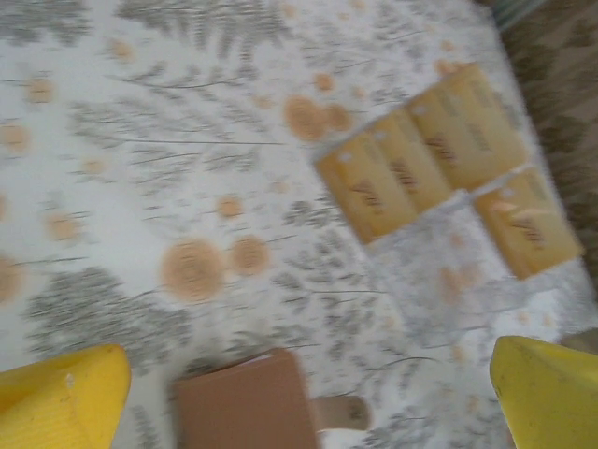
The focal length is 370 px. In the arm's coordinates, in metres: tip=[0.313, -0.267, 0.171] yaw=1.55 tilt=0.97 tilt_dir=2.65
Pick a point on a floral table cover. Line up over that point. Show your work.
Floral table cover: at (173, 229)
Spot straight below the gripper: (165, 365)
Error right in the image ≈ -0.006 m (as if seen from straight overhead; perspective puts the point's pixel right of the landing spot)
Error up in the image ≈ 0.083 m
Image right, in the arm's axes = (cos(yaw), sin(yaw)) = (cos(1.55), sin(1.55)) = (0.021, 1.000)
Image up, in the arm's axes = (-sin(yaw), cos(yaw)) = (-1.000, 0.021)
Move = error right · image right + error up · image up = -0.006 · (0.021, 1.000) + 0.083 · (-1.000, 0.021) = (-0.083, -0.004) m
New position = tip + move = (0.313, -0.267) + (-0.083, -0.004) = (0.230, -0.271) m
Distance to move = √((-0.083)² + (-0.004)²) = 0.083 m
Lined up already (within 0.02 m)? 0.083 ≥ 0.02, so no
